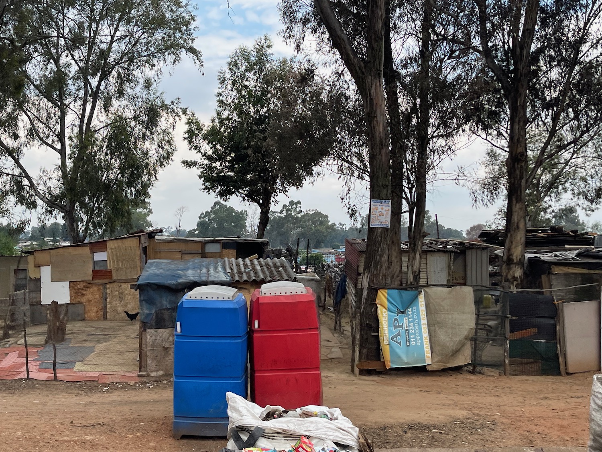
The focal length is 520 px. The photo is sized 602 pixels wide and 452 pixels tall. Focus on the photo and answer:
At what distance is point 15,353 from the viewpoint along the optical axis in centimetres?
1207

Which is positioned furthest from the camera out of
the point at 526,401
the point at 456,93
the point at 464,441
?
the point at 456,93

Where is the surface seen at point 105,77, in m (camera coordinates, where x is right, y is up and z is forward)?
(-9.93, 7.55, 26.42)

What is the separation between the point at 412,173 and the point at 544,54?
5878 mm

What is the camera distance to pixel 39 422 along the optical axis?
6352 mm

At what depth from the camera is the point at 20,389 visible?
907cm

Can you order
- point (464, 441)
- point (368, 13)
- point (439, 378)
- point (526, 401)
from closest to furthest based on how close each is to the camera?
point (464, 441)
point (526, 401)
point (439, 378)
point (368, 13)

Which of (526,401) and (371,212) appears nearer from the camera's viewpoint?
(526,401)

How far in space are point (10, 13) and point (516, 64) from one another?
19.6 metres

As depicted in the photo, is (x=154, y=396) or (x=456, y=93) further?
(x=456, y=93)

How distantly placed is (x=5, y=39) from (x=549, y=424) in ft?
73.0

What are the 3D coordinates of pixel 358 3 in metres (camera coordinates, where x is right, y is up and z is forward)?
(1.62, 6.32, 14.74)

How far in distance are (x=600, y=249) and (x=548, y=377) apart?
8021 mm

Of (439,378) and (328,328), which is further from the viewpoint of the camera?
(328,328)

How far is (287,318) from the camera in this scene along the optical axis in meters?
5.80

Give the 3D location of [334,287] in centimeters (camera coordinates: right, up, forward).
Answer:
(150, -278, 2348)

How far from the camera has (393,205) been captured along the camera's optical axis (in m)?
15.4

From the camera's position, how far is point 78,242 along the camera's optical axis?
2566 cm

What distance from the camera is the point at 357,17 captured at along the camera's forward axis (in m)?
14.8

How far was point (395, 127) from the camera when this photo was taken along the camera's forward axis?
15.1 metres

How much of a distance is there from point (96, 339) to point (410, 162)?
1027cm

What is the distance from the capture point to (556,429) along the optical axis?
6.34 m

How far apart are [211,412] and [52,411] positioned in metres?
2.87
